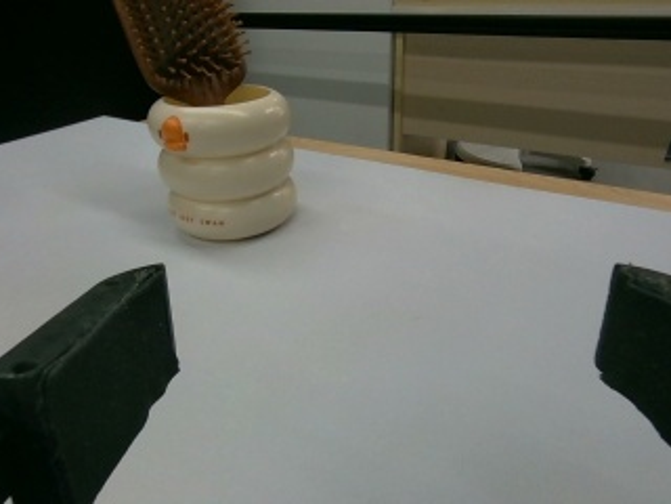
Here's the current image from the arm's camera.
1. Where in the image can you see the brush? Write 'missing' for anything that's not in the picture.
column 183, row 43
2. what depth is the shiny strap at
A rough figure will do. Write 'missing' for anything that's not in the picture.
missing
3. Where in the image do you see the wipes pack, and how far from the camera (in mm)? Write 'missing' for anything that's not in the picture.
missing
